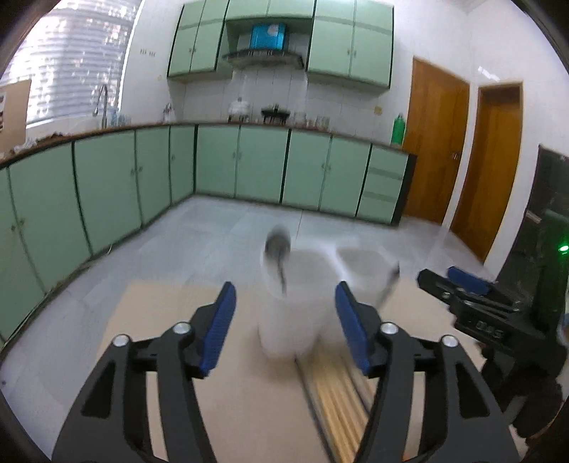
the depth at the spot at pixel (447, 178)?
215.4 centimetres.
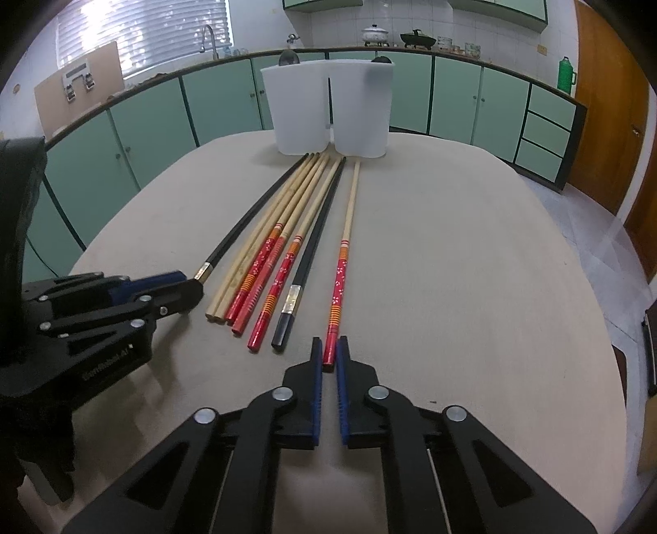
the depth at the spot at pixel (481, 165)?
27.1 centimetres.
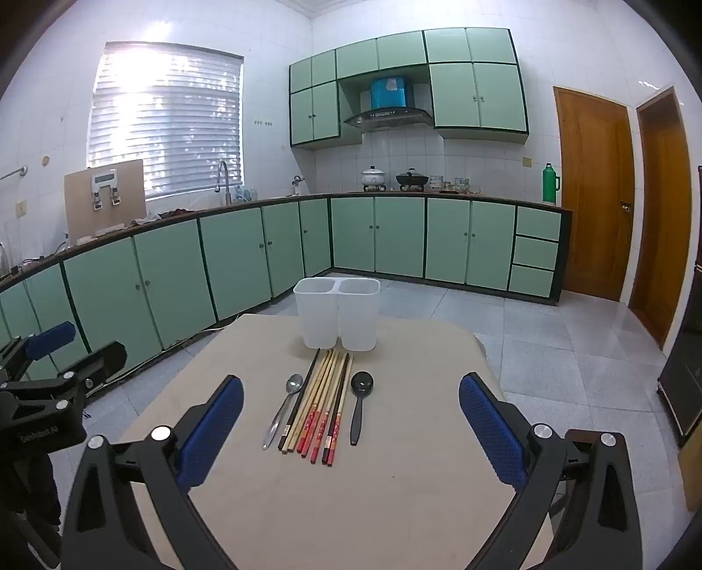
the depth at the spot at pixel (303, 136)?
241.6 centimetres.
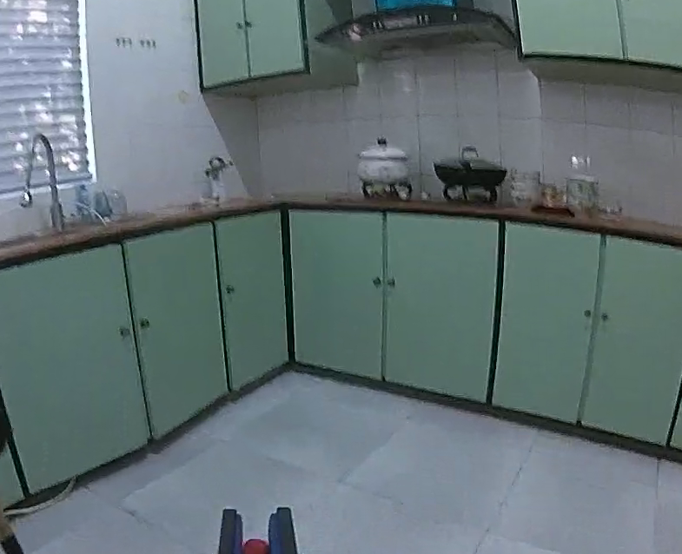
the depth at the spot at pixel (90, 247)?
145.1 centimetres.
